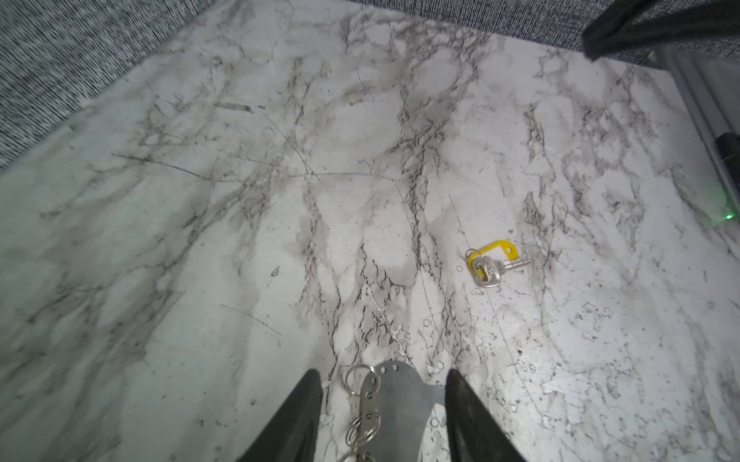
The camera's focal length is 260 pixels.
Question: how far the spot at pixel (542, 167) from the spot at pixel (243, 261)
[millimeters] Roughly is fine. Digits only.
Answer: 312

Question: Camera distance of the spot at pixel (550, 147)? [millimeters] Roughly is fine. Digits only.
Answer: 299

Question: Which is farther from the spot the photo was taken from, the spot at pixel (203, 414) or the spot at pixel (106, 34)?
Answer: spot at pixel (106, 34)

Question: Is the spot at pixel (277, 163) more distant from the camera than 100 millimetres?
Answer: yes

Question: How far from the spot at pixel (277, 163) is the spot at pixel (627, 34)? [millimeters] Roughly is fine. Digits only.
Answer: 261

Question: Say how far the spot at pixel (106, 34) is from the spot at pixel (550, 147). [millimeters] Roughly is fine. Digits only.
Answer: 551

